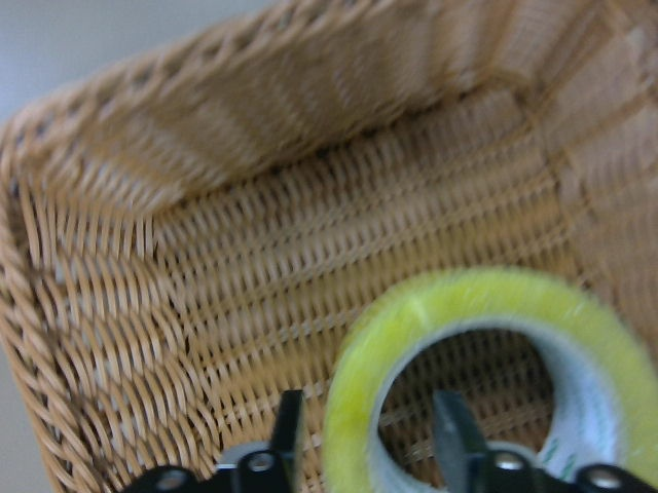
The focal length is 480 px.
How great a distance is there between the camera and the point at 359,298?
9.09 inches

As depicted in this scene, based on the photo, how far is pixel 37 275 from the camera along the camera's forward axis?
190 millimetres

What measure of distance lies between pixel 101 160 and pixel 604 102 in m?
0.202

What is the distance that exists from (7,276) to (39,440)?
67 mm

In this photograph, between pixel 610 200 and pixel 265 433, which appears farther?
pixel 265 433

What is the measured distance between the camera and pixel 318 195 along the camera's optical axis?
0.765 feet

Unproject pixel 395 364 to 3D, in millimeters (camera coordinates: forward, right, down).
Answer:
(170, 23, 41)

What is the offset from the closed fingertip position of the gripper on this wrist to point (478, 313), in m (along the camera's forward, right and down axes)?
(0.009, 0.040, -0.034)

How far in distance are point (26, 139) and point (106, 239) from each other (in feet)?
0.214

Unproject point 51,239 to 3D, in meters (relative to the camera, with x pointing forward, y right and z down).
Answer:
(0.195, -0.115, -0.004)

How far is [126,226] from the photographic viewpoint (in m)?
0.227

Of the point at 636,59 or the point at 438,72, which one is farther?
the point at 438,72

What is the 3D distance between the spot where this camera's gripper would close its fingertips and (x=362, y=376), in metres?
0.015

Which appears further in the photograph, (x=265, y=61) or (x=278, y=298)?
(x=278, y=298)

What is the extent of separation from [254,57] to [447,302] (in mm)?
107

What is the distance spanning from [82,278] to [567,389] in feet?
0.710

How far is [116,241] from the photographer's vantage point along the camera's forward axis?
0.222 metres

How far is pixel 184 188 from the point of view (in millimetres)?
224

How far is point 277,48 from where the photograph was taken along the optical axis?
0.158 meters

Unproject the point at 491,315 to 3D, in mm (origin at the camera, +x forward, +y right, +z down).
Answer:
(169, 57, 24)

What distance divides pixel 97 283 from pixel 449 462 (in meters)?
0.164

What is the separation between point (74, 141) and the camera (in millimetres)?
166

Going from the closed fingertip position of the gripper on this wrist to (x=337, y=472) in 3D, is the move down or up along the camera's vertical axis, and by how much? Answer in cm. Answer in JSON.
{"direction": "down", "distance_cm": 2.3}

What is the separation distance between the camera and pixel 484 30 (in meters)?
0.191

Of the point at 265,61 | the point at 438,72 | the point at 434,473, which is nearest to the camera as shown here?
the point at 265,61

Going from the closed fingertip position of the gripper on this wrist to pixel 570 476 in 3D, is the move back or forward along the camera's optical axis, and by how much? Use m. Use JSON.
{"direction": "back", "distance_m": 0.055}

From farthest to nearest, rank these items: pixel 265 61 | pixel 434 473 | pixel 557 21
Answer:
pixel 434 473 → pixel 557 21 → pixel 265 61
